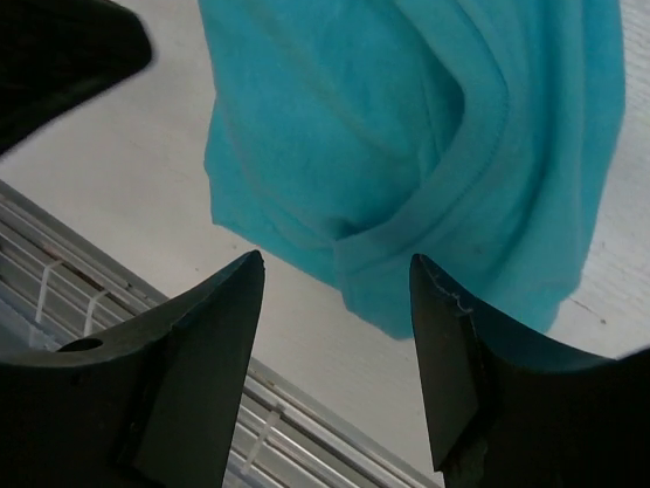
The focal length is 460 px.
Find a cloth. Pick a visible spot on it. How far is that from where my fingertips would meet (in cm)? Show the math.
Where the fingertips would meet: at (335, 265), depth: about 14.9 cm
Cloth: at (420, 78), depth: about 19.3 cm
Forward = object depth - fingertip depth = 19.3 - 14.9 = 4.4 cm
Right of the fingertips: about 3.4 cm
Down from the fingertips: about -7.3 cm
Distance = sqrt(forward^2 + right^2 + down^2) = sqrt(4.4^2 + 3.4^2 + (-7.3)^2) = 9.2 cm
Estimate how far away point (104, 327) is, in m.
0.364
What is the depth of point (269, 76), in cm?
20.8
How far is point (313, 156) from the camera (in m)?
0.216
